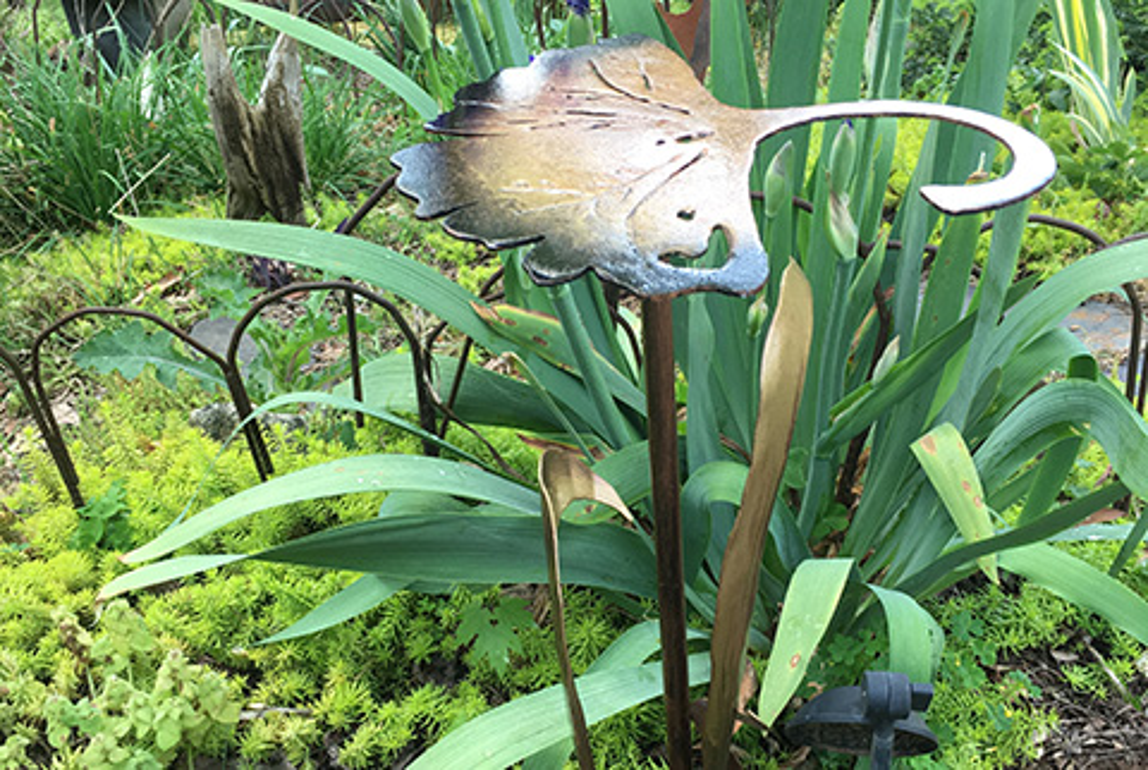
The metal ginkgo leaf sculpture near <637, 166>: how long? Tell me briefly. I'd say 24.0 cm.
